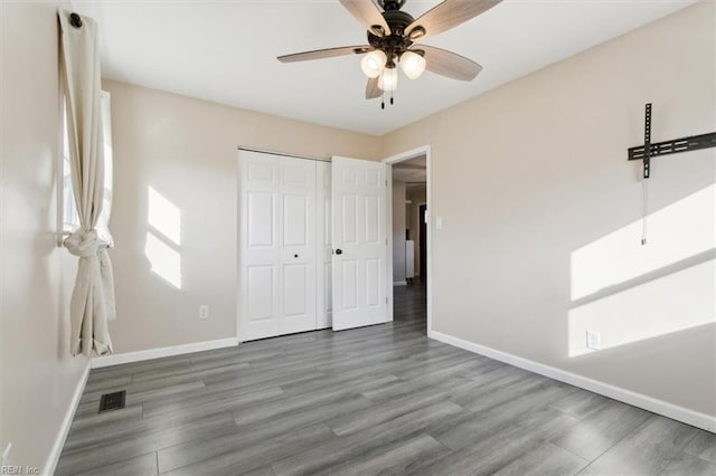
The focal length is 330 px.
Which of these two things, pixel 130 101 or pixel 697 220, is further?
pixel 130 101

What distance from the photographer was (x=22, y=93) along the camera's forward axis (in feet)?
4.12

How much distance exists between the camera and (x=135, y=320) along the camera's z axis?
3.08 metres

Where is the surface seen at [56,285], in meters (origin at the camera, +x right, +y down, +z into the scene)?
(-1.60, 0.25, 1.77)

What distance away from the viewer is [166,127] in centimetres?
325

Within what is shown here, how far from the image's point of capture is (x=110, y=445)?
182cm

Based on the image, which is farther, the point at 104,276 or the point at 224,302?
the point at 224,302

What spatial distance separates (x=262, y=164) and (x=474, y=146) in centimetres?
232

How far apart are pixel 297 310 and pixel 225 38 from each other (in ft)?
9.30

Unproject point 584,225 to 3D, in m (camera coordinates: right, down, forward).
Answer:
(1.70, -0.10, 2.51)

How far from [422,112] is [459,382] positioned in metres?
2.82

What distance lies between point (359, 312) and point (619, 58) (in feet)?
11.3

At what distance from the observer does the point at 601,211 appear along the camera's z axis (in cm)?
242

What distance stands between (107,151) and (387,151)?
3121 mm

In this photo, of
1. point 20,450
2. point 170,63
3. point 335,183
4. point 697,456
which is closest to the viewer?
point 20,450

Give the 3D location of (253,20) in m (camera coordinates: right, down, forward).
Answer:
(-0.69, -1.43, 2.19)

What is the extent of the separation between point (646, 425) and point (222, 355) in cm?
329

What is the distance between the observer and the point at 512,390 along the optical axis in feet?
8.09

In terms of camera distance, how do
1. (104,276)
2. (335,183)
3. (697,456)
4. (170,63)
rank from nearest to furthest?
1. (697,456)
2. (104,276)
3. (170,63)
4. (335,183)

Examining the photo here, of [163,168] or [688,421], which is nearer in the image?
[688,421]

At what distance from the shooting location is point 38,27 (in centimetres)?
147

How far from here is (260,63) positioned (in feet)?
8.89

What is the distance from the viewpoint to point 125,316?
9.98 feet
